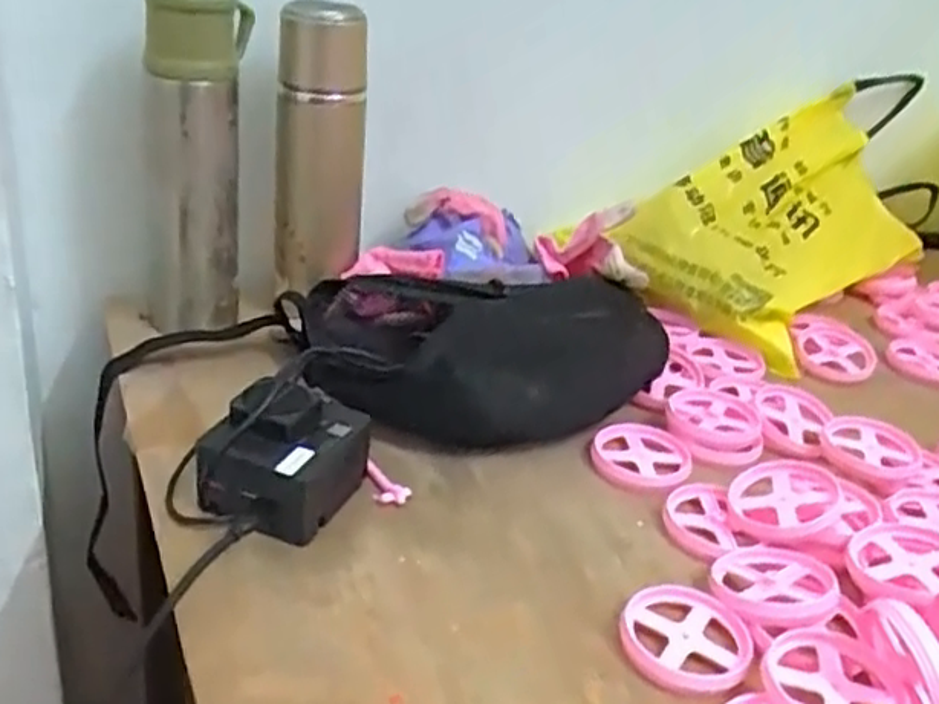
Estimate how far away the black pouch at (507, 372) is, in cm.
65.1
